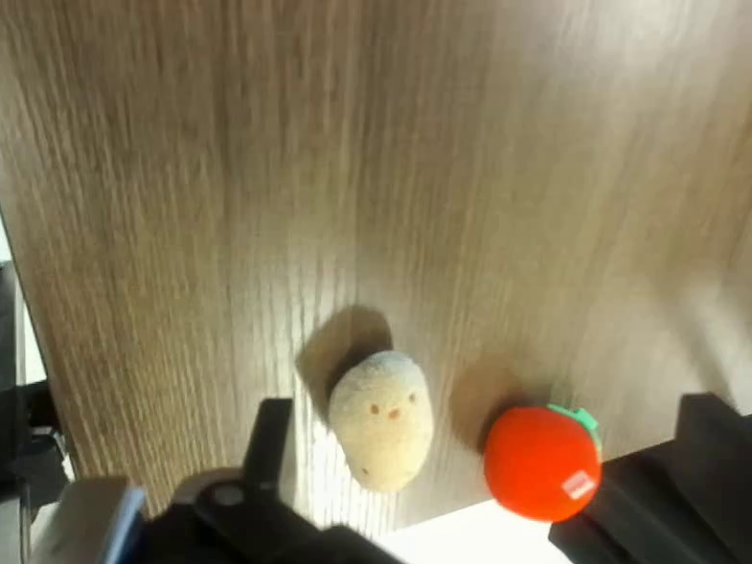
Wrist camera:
> Can you tell how far the red ball seen at 541,453 is from the camera?
30.8 centimetres.
> open gripper how much for the red ball seen at 541,453?
5.3 centimetres.
